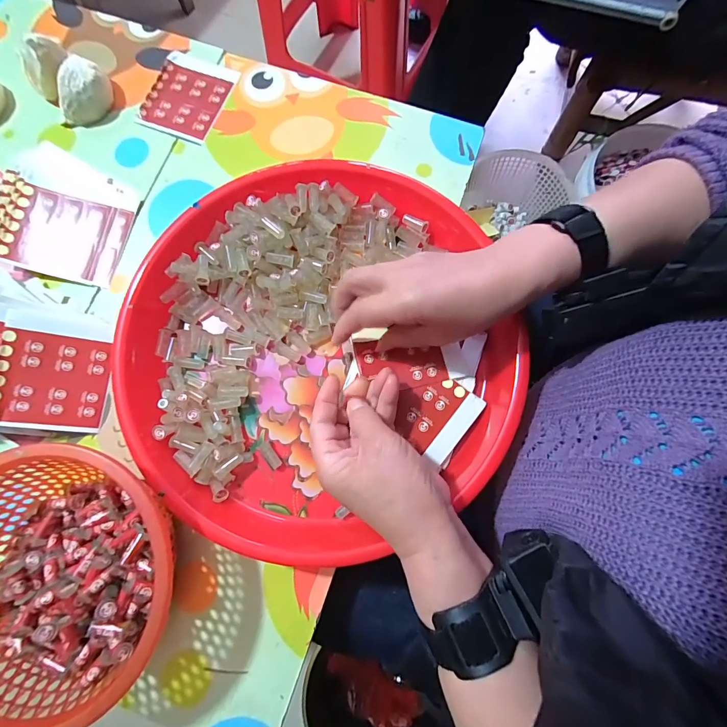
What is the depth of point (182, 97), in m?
0.392
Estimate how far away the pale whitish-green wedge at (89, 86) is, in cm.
37.5
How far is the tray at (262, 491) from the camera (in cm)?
31.4
